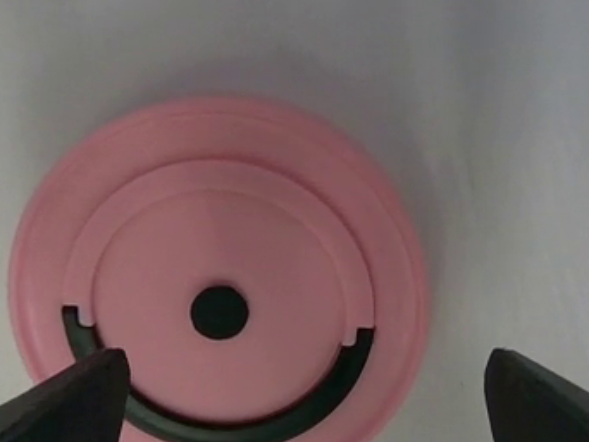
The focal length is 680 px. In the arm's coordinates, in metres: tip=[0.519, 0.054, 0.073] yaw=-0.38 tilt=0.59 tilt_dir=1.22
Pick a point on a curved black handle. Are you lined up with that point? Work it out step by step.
Curved black handle: at (207, 439)
Spot straight below the gripper: (309, 299)
Error right in the image ≈ -0.031 m
Error up in the image ≈ -0.045 m
Image right, in the arm's axes = (cos(yaw), sin(yaw)) = (cos(-0.38), sin(-0.38)) = (0.929, -0.371)
Image up, in the arm's axes = (-sin(yaw), cos(yaw)) = (0.371, 0.929)
Move = error right * image right + error up * image up = -0.031 * (0.929, -0.371) + (-0.045) * (0.371, 0.929) = (-0.045, -0.030) m
Target = tip + move = (0.519, 0.054) + (-0.045, -0.030) = (0.474, 0.024) m
Distance to move = sqrt((-0.045)^2 + (-0.030)^2) = 0.054 m
Lined up (within 0.02 m)? 0.054 >= 0.02, so no
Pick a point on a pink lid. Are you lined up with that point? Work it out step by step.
Pink lid: at (214, 238)
Spot straight below the gripper: (309, 299)
Error right in the image ≈ -0.026 m
Error up in the image ≈ 0.017 m
Image right, in the arm's axes = (cos(yaw), sin(yaw)) = (cos(-0.38), sin(-0.38)) = (0.929, -0.371)
Image up, in the arm's axes = (-sin(yaw), cos(yaw)) = (0.371, 0.929)
Move = error right * image right + error up * image up = -0.026 * (0.929, -0.371) + 0.017 * (0.371, 0.929) = (-0.018, 0.025) m
Target = tip + move = (0.519, 0.054) + (-0.018, 0.025) = (0.501, 0.079) m
Distance to move = sqrt((-0.018)^2 + 0.025^2) = 0.031 m
Lined up (within 0.02 m)? 0.031 >= 0.02, so no
